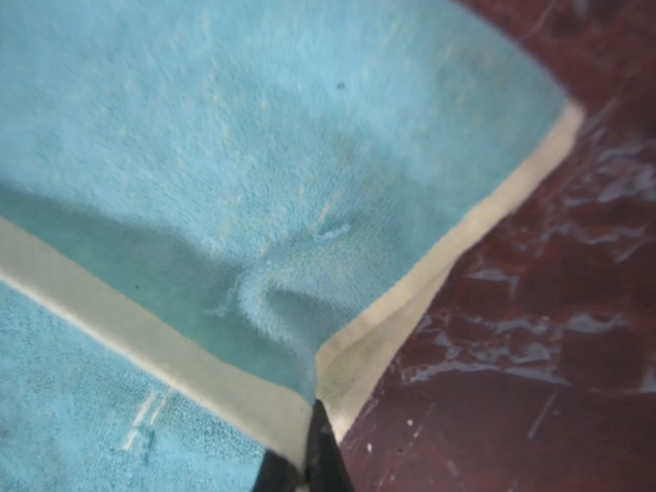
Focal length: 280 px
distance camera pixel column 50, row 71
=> 8.7 centimeters
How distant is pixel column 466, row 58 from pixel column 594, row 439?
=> 13.0 centimeters
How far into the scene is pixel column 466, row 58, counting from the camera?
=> 9.2 centimeters
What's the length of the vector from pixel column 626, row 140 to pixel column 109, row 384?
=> 19.7 centimeters
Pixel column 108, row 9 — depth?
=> 8.4 centimeters
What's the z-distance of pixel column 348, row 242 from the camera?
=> 9.7 centimeters
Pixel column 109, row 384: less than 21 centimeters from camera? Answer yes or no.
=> Yes
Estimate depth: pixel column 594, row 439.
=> 11.1 centimeters
